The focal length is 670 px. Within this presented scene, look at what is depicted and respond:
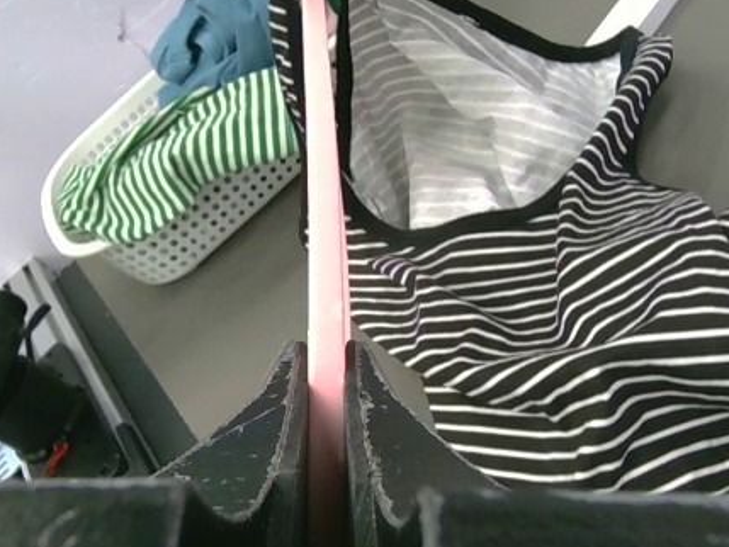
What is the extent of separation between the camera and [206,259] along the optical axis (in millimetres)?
586

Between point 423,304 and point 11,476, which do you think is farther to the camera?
point 11,476

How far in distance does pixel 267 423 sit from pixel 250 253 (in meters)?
0.470

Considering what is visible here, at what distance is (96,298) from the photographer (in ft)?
2.138

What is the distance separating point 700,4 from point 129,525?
544 mm

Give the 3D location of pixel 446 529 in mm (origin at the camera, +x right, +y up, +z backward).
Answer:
(4, -13, -33)

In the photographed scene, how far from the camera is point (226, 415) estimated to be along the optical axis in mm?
458

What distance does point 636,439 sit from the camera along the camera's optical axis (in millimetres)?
255

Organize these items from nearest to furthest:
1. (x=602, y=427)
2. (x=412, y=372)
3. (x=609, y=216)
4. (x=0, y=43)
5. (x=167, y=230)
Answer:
(x=602, y=427) < (x=609, y=216) < (x=412, y=372) < (x=167, y=230) < (x=0, y=43)

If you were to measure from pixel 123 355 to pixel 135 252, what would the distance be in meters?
0.095

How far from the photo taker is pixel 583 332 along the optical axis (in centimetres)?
28.5

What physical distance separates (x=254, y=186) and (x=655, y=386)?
382 millimetres

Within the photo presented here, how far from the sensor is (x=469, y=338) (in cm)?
31.6

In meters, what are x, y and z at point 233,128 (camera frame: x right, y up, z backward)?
(-0.095, 0.106, -0.481)

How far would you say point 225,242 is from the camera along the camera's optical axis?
586mm

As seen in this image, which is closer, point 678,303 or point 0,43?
point 678,303

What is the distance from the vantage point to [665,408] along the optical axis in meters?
0.257

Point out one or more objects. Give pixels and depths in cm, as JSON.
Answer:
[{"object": "green-striped garment", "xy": [187, 141], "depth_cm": 47.6}]
